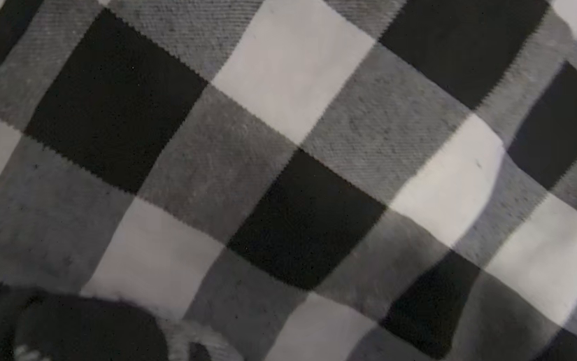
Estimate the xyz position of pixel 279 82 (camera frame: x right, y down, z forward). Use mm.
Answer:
(-4, -29, 149)

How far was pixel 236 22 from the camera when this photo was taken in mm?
137

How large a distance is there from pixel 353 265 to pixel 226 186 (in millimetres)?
57

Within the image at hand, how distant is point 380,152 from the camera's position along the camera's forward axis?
6.61 inches

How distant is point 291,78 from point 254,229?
0.048 m

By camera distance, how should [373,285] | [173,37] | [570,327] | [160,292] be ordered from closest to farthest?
1. [173,37]
2. [160,292]
3. [373,285]
4. [570,327]

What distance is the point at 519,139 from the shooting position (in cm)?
19.3

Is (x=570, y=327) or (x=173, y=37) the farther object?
(x=570, y=327)

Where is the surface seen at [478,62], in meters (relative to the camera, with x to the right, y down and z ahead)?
(0.060, -0.038, 0.170)

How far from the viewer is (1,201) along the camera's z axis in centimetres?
12.1

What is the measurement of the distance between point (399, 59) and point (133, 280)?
10.8cm

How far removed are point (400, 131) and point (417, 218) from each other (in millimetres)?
33

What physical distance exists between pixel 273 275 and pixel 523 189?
101 millimetres

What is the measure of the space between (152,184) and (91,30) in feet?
0.156

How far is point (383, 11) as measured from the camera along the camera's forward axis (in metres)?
0.153

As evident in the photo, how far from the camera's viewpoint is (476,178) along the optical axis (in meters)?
0.188

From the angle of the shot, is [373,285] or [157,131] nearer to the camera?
[157,131]

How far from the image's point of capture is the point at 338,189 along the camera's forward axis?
0.551 ft

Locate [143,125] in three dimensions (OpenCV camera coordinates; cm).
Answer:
(-4.4, -1.5, 13.5)

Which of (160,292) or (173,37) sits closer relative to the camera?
(173,37)

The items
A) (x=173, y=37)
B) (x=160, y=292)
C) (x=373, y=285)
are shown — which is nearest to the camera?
(x=173, y=37)

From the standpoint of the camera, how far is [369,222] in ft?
0.584

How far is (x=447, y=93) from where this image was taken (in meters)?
0.169
